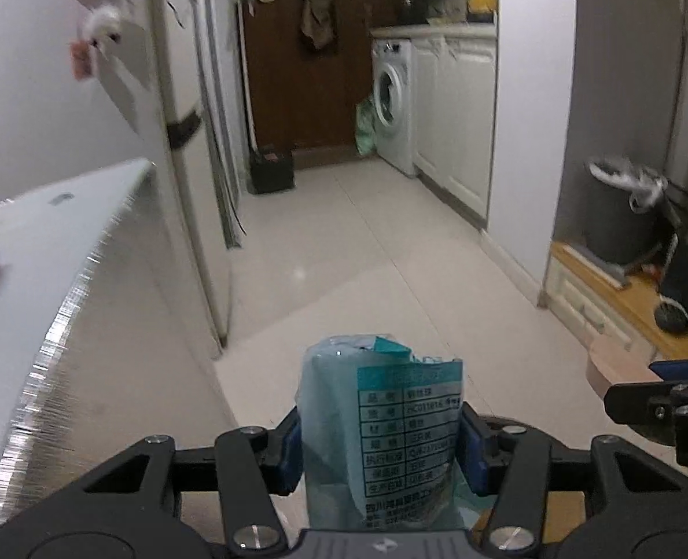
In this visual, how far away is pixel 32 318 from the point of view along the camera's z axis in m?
0.203

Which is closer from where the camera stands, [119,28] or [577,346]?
[119,28]

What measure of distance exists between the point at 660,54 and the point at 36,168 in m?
1.750

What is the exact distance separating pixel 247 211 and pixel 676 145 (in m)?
2.002

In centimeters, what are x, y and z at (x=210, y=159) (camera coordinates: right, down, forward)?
(-54.5, -48.8, 165.0)

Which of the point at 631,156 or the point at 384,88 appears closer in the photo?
the point at 631,156

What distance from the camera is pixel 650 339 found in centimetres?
88.6

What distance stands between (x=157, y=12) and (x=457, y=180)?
151.4 cm

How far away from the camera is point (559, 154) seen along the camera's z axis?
1138mm

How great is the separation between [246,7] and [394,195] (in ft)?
5.375

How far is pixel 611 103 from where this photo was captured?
100.9cm

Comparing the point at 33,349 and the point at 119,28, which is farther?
the point at 119,28

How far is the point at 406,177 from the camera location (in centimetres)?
254.9

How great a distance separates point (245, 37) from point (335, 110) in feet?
2.826

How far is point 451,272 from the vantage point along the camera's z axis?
1619mm

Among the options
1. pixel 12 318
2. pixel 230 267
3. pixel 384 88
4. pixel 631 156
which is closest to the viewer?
pixel 12 318

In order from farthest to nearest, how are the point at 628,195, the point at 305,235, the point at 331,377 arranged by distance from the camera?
the point at 305,235 > the point at 628,195 > the point at 331,377

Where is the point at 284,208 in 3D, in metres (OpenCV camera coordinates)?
(-0.317, -0.382, 2.277)

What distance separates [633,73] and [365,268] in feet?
3.928

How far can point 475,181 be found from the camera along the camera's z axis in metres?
1.775

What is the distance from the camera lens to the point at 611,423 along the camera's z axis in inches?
36.86

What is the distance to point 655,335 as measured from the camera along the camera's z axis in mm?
862

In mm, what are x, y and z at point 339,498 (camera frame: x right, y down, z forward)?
(-2, 62, 111)
